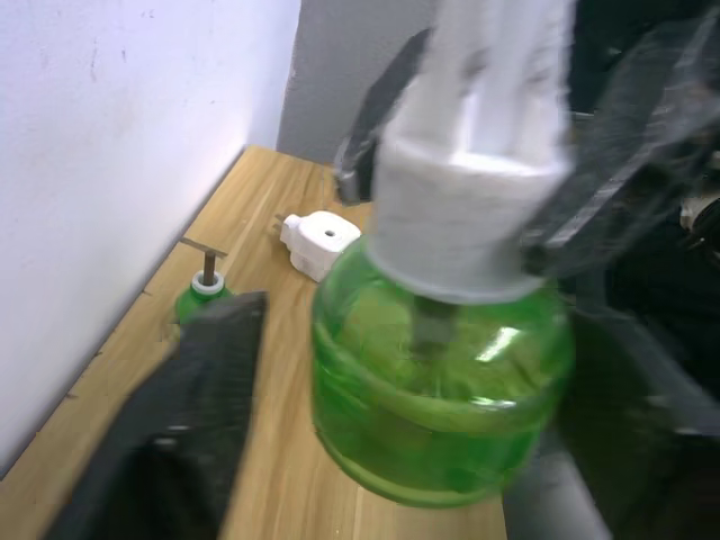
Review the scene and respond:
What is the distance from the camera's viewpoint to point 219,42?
0.373 m

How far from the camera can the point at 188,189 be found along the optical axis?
403 millimetres

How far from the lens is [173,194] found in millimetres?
373

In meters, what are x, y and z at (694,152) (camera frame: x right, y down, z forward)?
(0.050, -0.018, 0.065)

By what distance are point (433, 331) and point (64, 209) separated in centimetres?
23.8

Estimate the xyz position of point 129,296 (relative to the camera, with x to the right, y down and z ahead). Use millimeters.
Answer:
(-179, 20, 342)

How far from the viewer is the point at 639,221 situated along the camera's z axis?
2.66 inches

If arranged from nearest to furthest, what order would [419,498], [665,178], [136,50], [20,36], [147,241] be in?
[665,178]
[419,498]
[20,36]
[136,50]
[147,241]

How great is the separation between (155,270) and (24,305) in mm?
156

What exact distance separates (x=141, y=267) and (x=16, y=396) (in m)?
0.133

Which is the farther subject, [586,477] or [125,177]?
[125,177]

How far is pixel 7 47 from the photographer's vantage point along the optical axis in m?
0.169

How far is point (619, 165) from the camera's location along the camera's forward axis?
0.062 meters

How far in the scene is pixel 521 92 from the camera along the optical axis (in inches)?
2.23

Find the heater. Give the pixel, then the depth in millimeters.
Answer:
(321, 242), 397 millimeters

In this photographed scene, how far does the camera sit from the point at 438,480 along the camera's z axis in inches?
3.22

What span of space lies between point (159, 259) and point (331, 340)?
1.146ft

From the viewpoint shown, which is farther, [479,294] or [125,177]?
[125,177]
